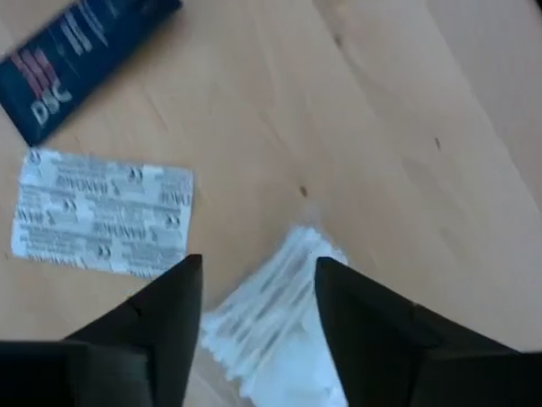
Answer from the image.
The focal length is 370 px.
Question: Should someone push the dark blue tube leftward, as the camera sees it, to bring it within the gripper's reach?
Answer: No.

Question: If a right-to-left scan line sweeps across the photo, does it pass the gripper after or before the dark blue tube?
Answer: Before.

